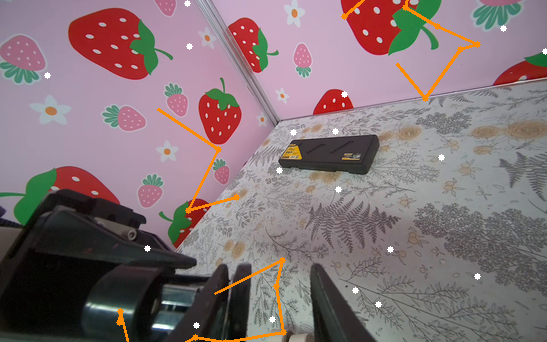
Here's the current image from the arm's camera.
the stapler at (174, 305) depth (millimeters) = 81
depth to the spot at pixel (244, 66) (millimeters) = 745
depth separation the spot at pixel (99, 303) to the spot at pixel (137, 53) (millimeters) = 475
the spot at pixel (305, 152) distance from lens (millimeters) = 508
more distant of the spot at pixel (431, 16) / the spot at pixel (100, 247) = spot at pixel (431, 16)
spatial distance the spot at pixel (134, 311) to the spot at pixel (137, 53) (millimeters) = 679
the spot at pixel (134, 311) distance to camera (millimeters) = 75
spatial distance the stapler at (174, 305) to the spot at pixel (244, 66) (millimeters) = 786
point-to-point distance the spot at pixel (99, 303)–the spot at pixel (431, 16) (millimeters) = 580
